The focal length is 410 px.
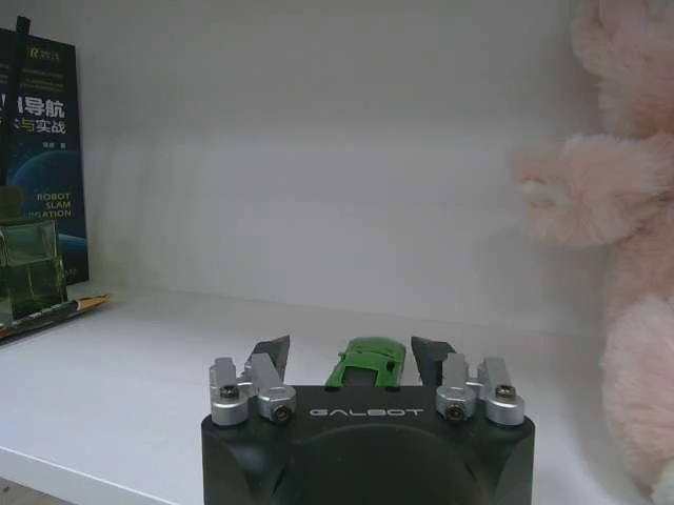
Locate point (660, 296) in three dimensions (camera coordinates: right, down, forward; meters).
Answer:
(0.151, 0.019, 0.187)

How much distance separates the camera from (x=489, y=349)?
0.981 feet

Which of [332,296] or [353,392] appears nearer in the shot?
[353,392]

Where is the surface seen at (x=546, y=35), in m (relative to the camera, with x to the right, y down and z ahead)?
(0.151, -0.156, 0.288)

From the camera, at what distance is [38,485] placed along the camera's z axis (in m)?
0.19

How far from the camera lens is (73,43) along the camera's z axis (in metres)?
0.43

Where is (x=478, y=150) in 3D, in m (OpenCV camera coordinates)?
(0.113, -0.081, 0.318)

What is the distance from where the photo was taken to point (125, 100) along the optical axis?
0.42m

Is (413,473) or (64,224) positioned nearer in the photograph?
(413,473)

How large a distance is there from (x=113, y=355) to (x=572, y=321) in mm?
346

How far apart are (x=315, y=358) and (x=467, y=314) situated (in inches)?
5.48

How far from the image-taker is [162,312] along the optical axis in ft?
1.24

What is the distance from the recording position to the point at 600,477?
17.6 cm

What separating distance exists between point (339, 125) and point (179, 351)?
223mm

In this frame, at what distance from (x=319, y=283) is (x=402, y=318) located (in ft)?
0.27

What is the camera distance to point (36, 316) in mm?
344

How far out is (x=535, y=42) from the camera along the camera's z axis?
11.45 inches

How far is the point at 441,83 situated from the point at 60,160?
394 mm

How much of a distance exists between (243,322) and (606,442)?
10.36 inches

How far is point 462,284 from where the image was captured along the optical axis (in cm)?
34.2

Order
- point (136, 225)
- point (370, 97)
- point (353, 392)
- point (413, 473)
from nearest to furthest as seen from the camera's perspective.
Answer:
point (413, 473) → point (353, 392) → point (370, 97) → point (136, 225)

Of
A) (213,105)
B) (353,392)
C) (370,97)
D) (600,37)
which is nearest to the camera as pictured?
(353,392)
